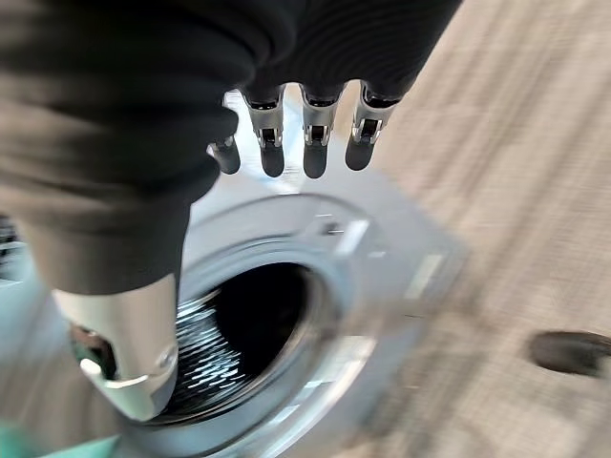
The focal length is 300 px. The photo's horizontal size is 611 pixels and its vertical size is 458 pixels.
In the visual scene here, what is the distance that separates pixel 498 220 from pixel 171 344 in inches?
27.32

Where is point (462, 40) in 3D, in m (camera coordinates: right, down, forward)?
(0.435, -0.512, 0.755)

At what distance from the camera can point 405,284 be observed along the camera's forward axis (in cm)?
48.5

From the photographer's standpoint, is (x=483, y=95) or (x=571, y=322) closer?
(x=571, y=322)

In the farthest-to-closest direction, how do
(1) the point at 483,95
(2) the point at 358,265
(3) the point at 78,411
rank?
(1) the point at 483,95 > (2) the point at 358,265 > (3) the point at 78,411

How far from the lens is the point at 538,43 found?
629 mm

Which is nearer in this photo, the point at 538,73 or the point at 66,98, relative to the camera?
the point at 66,98

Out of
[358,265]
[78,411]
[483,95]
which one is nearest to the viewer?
[78,411]

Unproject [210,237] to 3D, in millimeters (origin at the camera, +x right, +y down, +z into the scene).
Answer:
(-75, -6, 285)

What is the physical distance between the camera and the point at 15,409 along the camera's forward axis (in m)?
0.25

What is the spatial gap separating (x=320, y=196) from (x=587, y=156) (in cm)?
54.8

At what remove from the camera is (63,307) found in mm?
67

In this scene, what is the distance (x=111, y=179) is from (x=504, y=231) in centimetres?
70.5

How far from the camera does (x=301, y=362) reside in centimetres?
50.2

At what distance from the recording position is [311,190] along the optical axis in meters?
0.33

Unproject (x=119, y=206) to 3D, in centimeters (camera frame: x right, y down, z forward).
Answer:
(-3.1, -0.7, 5.5)

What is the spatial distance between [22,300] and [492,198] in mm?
747

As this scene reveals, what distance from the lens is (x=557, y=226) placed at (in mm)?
538

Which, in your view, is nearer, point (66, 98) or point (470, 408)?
point (66, 98)

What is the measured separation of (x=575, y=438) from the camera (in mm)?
451

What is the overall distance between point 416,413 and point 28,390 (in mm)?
641

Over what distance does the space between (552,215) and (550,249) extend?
65 millimetres

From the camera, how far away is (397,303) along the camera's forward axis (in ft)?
1.62
